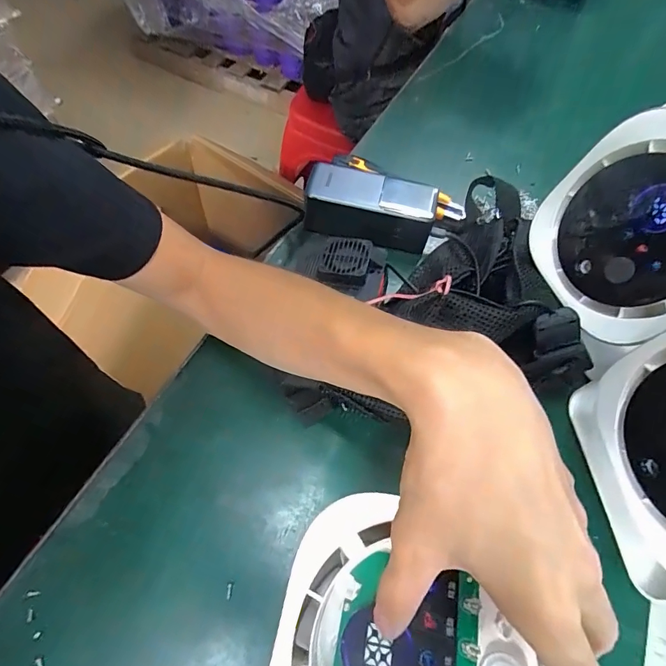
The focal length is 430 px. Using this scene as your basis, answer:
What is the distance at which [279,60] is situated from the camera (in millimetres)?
1488

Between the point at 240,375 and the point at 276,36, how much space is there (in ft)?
4.698

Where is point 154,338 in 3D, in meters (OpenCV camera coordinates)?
(-0.228, 0.007, 0.547)

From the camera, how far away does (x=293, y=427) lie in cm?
35.0

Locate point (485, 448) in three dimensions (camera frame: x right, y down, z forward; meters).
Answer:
(0.053, 0.040, 0.149)

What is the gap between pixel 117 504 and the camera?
0.311 metres

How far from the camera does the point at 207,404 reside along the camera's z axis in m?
0.353

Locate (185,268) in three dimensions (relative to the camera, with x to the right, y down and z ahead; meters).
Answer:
(-0.102, -0.045, 0.297)

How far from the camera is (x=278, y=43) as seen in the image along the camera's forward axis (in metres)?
1.413

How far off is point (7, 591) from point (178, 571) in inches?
4.19

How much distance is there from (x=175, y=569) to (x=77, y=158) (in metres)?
0.270

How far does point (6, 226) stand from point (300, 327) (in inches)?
6.53

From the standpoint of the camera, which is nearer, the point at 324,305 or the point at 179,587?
the point at 324,305

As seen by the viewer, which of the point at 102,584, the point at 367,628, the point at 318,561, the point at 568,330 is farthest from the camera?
the point at 568,330

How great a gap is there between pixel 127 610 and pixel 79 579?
0.039m

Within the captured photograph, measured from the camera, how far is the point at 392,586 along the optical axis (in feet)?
0.609

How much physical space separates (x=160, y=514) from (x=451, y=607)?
0.208 m

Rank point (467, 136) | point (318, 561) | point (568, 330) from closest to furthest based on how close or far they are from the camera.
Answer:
point (318, 561) < point (568, 330) < point (467, 136)

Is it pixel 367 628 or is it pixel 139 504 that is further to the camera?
pixel 139 504

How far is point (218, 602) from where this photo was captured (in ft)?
0.942

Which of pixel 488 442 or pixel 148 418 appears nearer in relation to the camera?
pixel 488 442

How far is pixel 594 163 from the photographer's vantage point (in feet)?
1.109

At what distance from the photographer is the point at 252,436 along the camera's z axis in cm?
34.5
